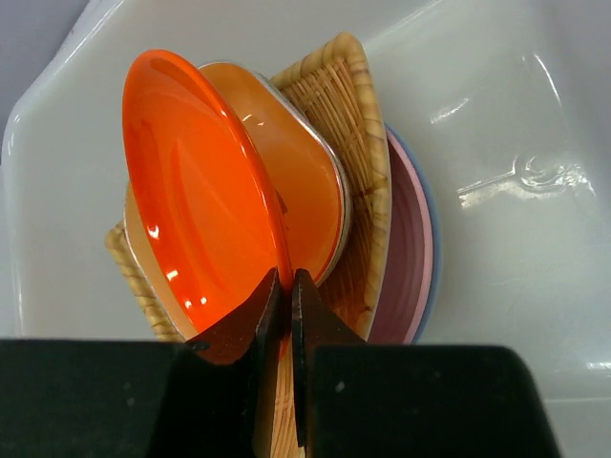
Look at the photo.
<question>Report the depth value at the bin floor seen at (515,229). Give it in m. Leave out the unit.</question>
<answer>0.201</answer>
<question>Report the depth value at the woven tan plate seen at (358,124). Give it in m. Leave out the unit.</question>
<answer>0.186</answer>
<question>Report the depth value at pixel (258,95). Give it in m. Leave out the unit.</question>
<answer>0.170</answer>
<question>Report the depth value at the yellow-orange dish seen at (301,182). Give it in m. Leave out the unit.</question>
<answer>0.166</answer>
<question>Report the depth value at pixel (157,307). Give it in m. Leave out the unit.</question>
<answer>0.257</answer>
<question>Report the depth value at pixel (70,213). Give it in m. Leave out the unit.</question>
<answer>0.302</answer>
